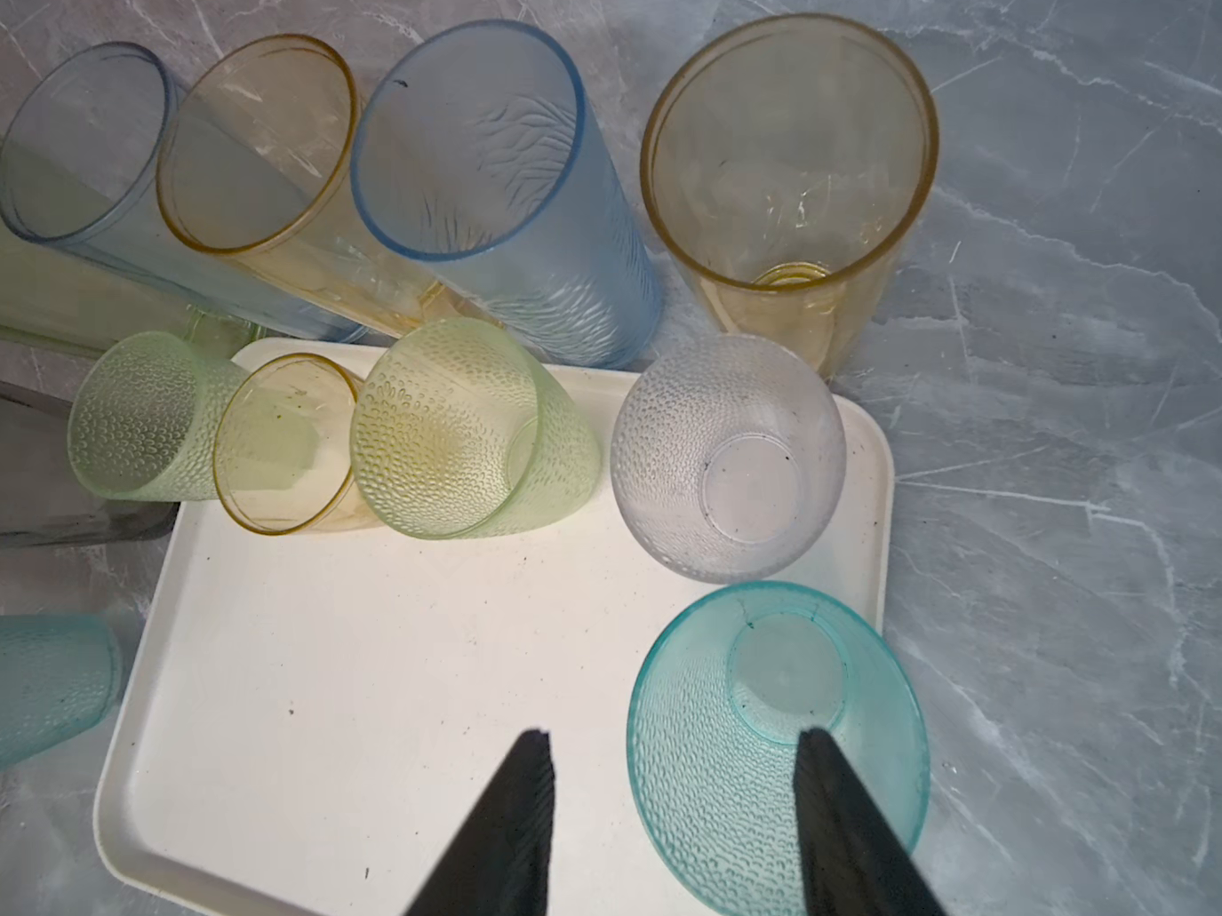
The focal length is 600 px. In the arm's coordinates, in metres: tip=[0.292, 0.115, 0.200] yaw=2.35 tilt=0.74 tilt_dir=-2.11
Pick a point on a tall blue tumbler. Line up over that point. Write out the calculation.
Tall blue tumbler: at (78, 156)
Going straight down, the gripper lands at: (739, 679)
Gap right in the picture ≈ -0.274 m
Gap up in the picture ≈ 0.191 m
Picture right, in the arm's axes = (cos(yaw), sin(yaw)) = (cos(2.35), sin(2.35)) = (-0.703, 0.711)
Picture up, in the arm's axes = (-sin(yaw), cos(yaw)) = (-0.711, -0.703)
Move = gap right · picture right + gap up · picture up = -0.274 · (-0.703, 0.711) + 0.191 · (-0.711, -0.703) = (0.057, -0.329) m
New position = tip + move = (0.292, 0.115) + (0.057, -0.329) = (0.349, -0.214) m
Distance to move = √(0.057² + (-0.329)²) = 0.334 m
Already lined up (within 0.02 m)? 0.334 ≥ 0.02, so no
